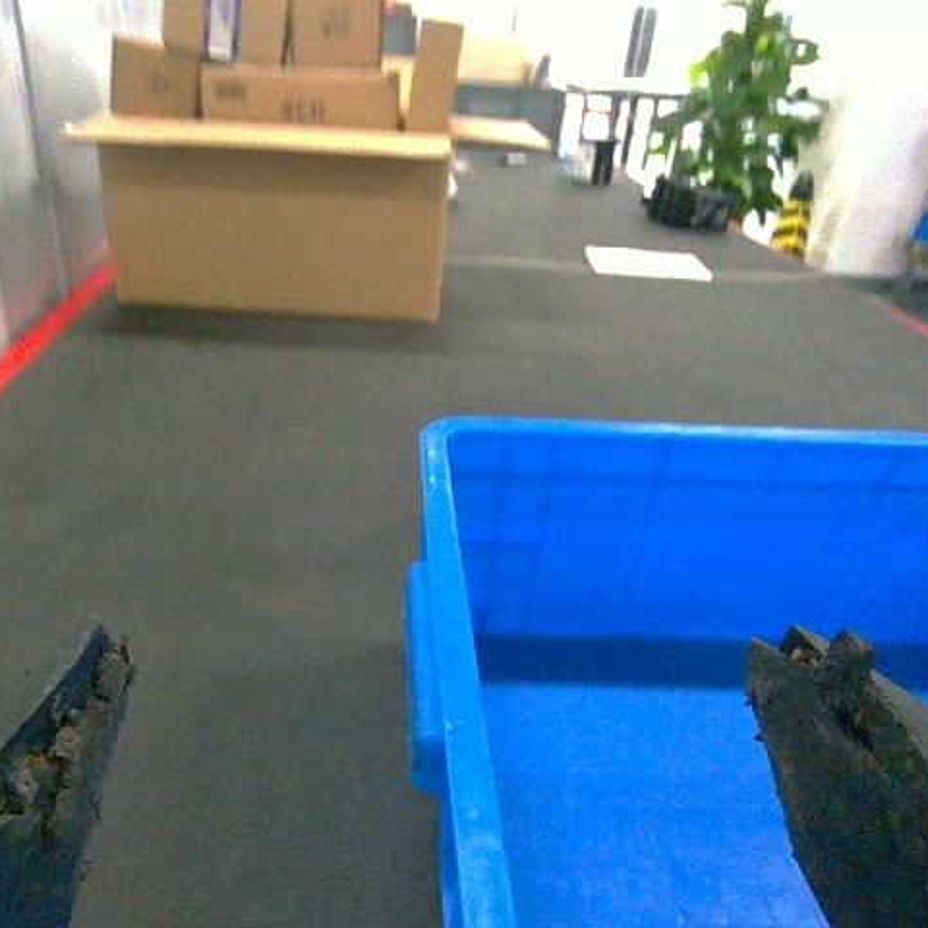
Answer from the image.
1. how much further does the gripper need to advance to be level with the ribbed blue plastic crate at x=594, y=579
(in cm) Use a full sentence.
Looking down the gripper's axis, the fingertips are behind the ribbed blue plastic crate at x=594, y=579 by 31.7 centimeters.
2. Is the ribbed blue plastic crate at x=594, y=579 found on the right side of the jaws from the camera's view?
yes
